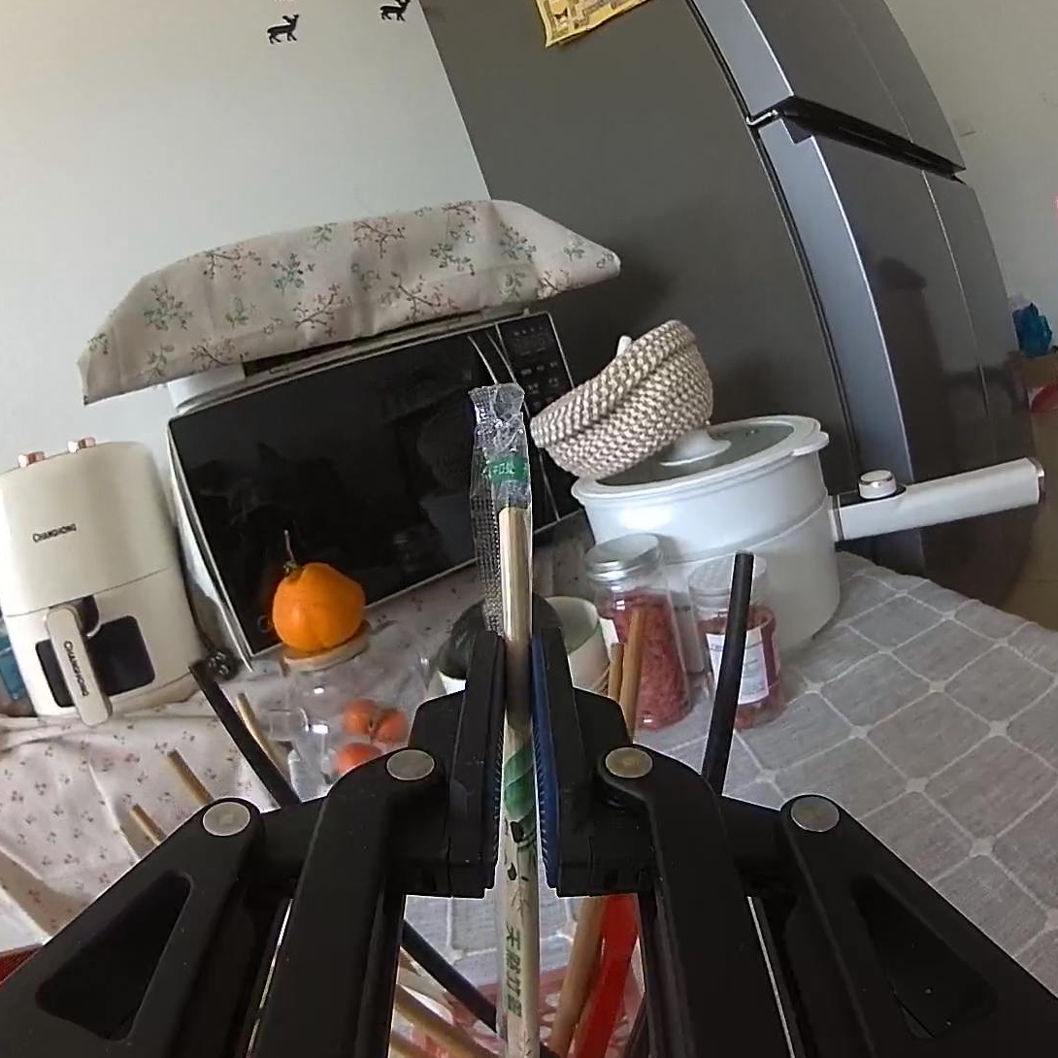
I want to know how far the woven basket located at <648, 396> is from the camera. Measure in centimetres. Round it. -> ~46 centimetres
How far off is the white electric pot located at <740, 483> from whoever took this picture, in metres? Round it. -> ~0.42 metres
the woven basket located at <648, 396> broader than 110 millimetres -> no
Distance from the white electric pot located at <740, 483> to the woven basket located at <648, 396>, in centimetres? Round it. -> ~10 centimetres
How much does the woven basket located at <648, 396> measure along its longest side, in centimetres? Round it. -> ~16 centimetres
